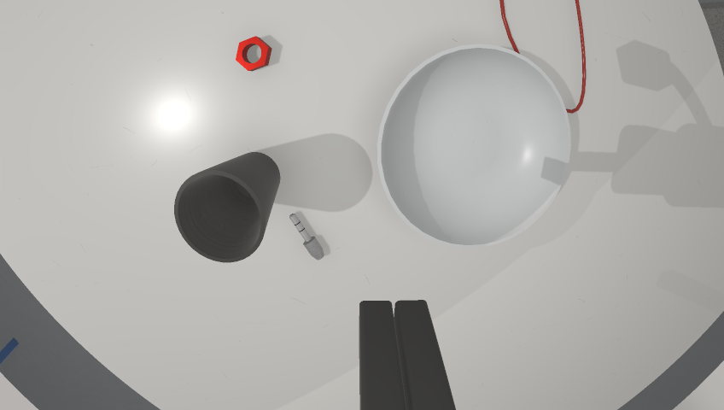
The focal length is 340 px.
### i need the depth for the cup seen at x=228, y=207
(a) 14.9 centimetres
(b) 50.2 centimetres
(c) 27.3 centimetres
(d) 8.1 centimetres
(c) 27.3 centimetres

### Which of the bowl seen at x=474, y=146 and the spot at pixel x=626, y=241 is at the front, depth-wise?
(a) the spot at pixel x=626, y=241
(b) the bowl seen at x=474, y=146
(b) the bowl seen at x=474, y=146

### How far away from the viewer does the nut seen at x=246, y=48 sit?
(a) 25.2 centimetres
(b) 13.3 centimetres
(a) 25.2 centimetres

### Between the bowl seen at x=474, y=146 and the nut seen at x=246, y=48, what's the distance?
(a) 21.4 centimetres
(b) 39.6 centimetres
(a) 21.4 centimetres

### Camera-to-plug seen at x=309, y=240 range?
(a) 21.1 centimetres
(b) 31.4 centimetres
(b) 31.4 centimetres

